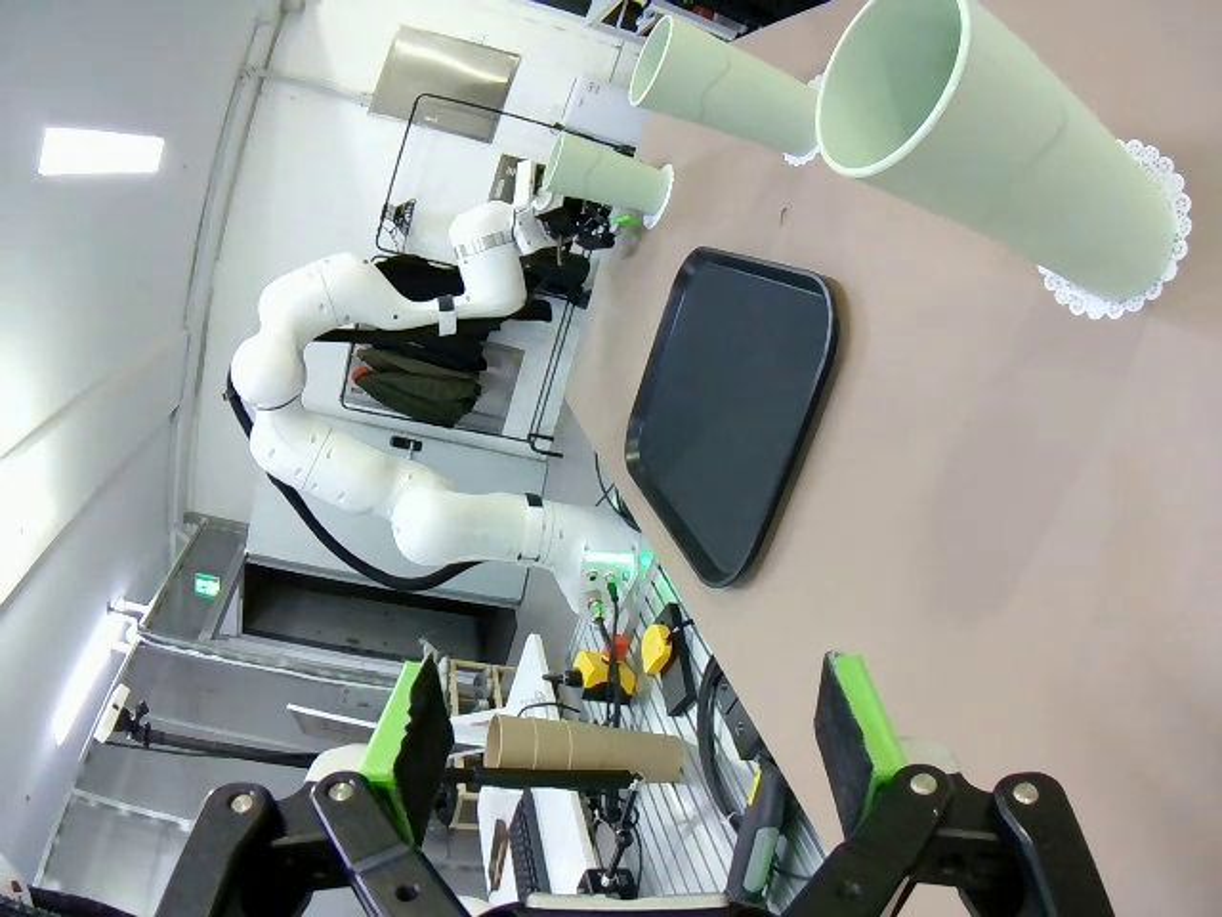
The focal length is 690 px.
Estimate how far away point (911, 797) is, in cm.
9.0
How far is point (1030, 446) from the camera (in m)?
0.301
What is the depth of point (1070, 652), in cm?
25.6
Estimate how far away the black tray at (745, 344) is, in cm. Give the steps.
Actual size: about 26.5 cm
Edge pixels: (681, 547), (772, 264)
Size in pixels = sqrt((772 - 681)^2 + (547 - 264)^2) = 297 px
Distance from the camera = focal length * actual size / size in pixels = 690 * 26.5 / 297 = 61.6 cm
